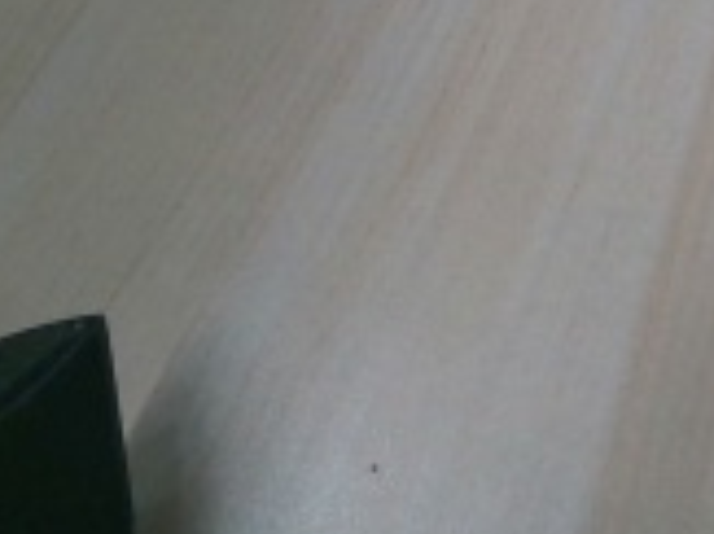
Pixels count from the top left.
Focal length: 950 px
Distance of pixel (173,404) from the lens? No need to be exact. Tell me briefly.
Looking through the camera, pixel (173,404) is about 11 cm away.
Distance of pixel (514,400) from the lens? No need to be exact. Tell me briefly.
Looking through the camera, pixel (514,400) is about 10 cm away.
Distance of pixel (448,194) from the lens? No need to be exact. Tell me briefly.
Looking through the camera, pixel (448,194) is about 12 cm away.
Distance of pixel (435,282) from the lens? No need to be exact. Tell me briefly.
Looking through the camera, pixel (435,282) is about 11 cm away.
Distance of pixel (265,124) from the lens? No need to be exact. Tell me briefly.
Looking through the camera, pixel (265,124) is about 12 cm away.
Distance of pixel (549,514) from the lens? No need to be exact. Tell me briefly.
Looking through the camera, pixel (549,514) is about 10 cm away.
